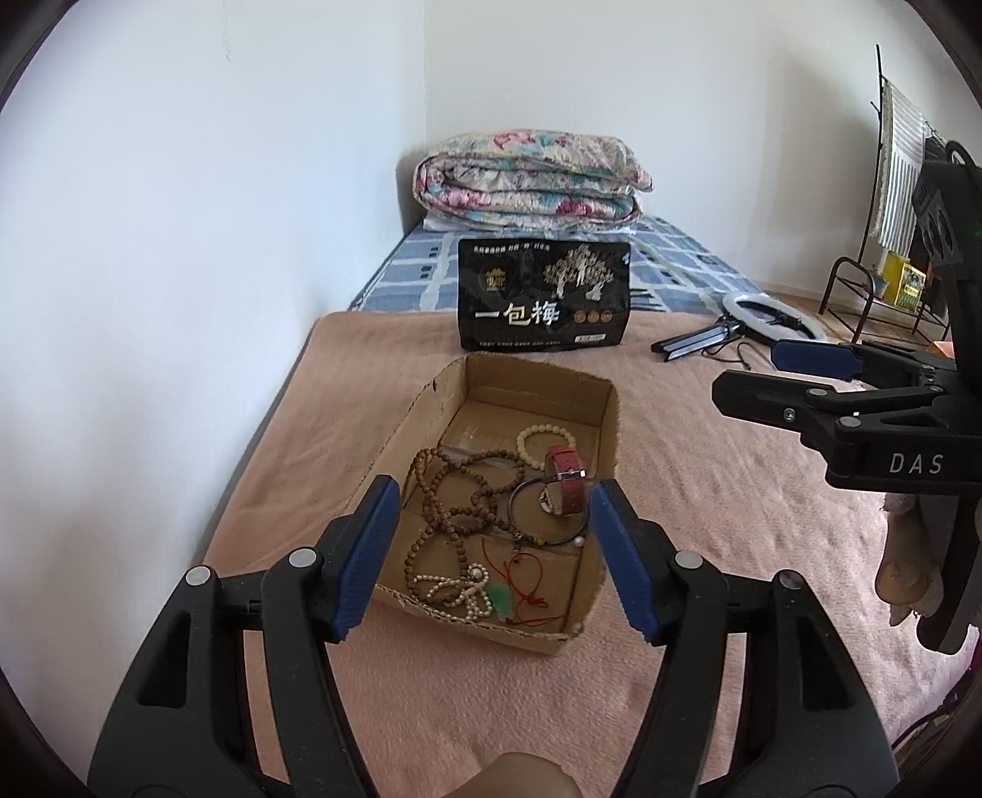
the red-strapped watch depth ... 10.8 inches
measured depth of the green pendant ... 9.5 inches
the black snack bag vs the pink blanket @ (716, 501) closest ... The pink blanket
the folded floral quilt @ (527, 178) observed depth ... 39.8 inches
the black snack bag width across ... 6.0 inches
